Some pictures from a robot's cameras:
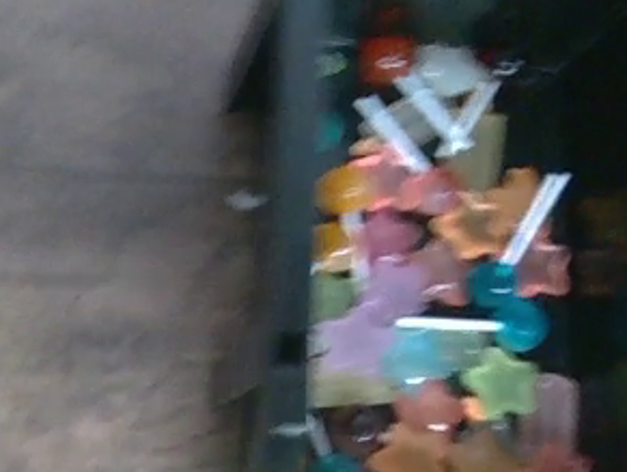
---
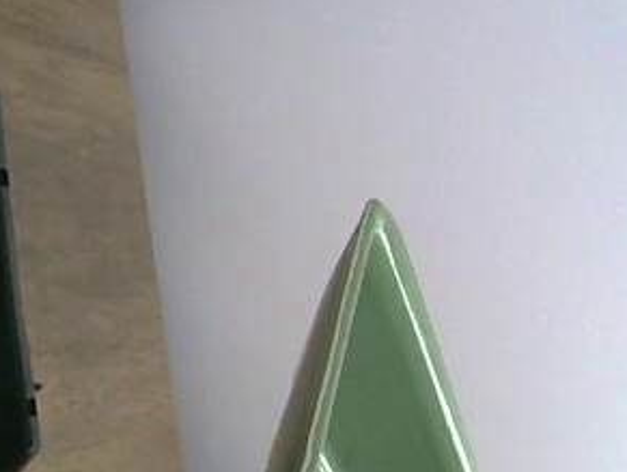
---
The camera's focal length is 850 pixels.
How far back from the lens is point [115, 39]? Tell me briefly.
The camera's distance to point [115, 39] comes out to 27.3 inches.
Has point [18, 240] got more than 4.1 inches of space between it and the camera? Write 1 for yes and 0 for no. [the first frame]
1
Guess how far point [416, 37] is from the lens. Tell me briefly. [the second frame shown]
Point [416, 37] has a depth from the camera of 28.7 inches.
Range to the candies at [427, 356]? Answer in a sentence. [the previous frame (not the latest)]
Measured from the camera, the candies at [427, 356] are 9.9 inches away.
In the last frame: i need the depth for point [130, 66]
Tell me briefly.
In camera coordinates, point [130, 66] has a depth of 30.2 inches.
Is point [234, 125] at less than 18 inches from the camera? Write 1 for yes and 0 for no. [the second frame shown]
0
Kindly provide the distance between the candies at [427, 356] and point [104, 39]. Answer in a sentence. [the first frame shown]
In the real scene, the candies at [427, 356] and point [104, 39] are separated by 5.4 inches, point to point.
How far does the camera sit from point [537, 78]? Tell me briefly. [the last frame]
Point [537, 78] is at a depth of 28.2 inches.
